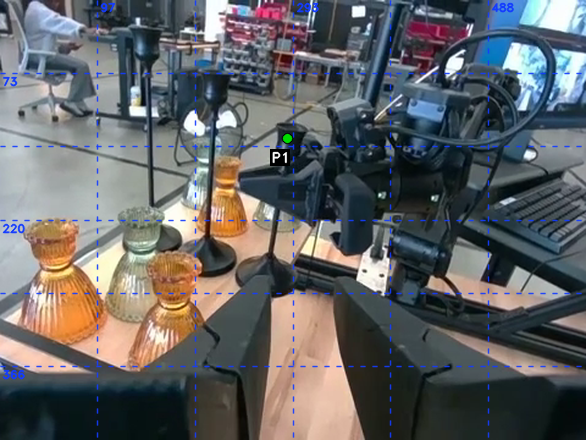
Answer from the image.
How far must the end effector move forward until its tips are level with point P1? 35.2 centimeters from the fingertips.
